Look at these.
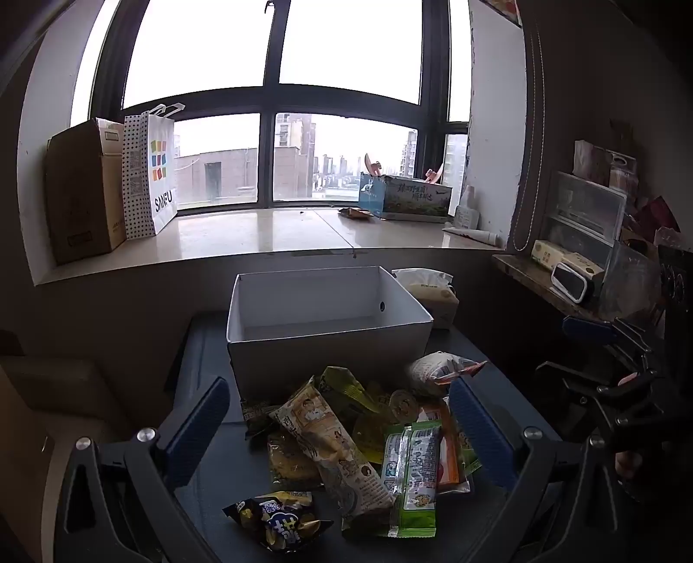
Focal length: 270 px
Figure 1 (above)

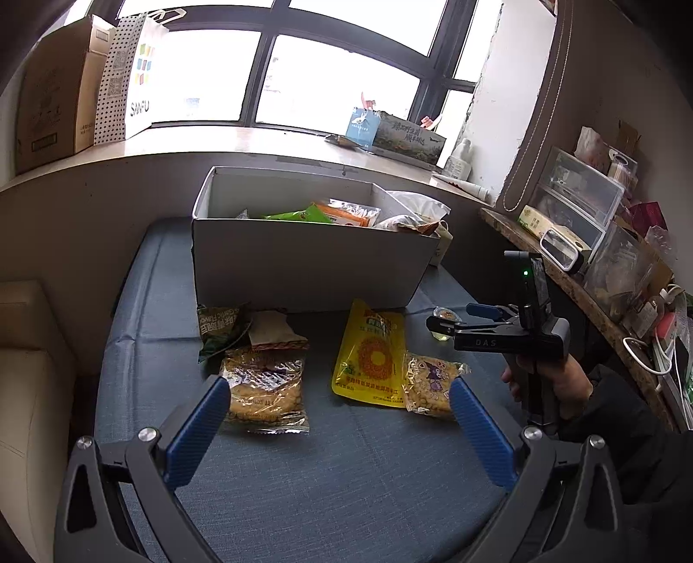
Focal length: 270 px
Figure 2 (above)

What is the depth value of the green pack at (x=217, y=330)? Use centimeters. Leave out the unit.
23.6
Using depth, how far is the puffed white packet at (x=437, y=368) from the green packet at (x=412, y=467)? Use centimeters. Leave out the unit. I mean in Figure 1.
11.9
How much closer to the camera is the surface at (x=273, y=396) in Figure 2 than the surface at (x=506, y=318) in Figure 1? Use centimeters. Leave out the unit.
72.6
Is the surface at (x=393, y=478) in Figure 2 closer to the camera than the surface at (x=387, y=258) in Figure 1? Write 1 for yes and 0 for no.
1
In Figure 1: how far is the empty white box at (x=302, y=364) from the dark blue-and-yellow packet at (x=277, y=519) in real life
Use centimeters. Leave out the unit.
20.5
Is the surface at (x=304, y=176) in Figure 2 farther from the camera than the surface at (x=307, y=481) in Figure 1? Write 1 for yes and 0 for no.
1
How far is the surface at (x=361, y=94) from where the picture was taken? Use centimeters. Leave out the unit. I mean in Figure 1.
87.2
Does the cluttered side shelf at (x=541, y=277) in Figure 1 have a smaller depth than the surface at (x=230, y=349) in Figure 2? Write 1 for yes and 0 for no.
0
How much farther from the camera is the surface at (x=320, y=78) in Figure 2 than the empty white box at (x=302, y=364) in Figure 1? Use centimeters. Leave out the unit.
42.8
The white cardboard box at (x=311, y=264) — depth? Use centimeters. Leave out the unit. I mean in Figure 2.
28.2
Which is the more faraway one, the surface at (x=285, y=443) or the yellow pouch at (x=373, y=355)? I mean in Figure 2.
yellow pouch at (x=373, y=355)
